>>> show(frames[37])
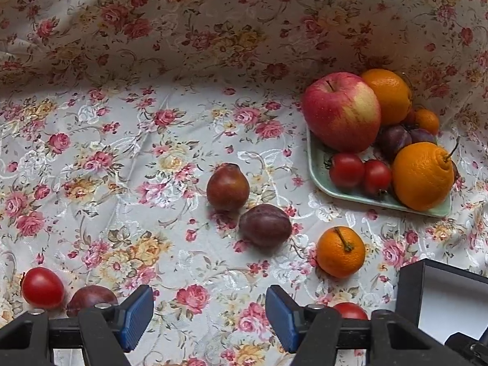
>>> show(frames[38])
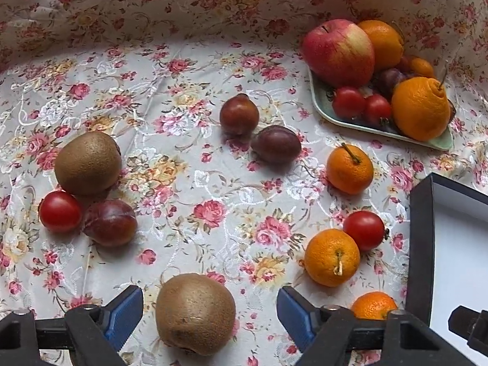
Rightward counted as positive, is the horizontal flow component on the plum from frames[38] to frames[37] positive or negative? Positive
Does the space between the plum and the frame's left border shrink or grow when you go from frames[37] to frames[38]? Shrink
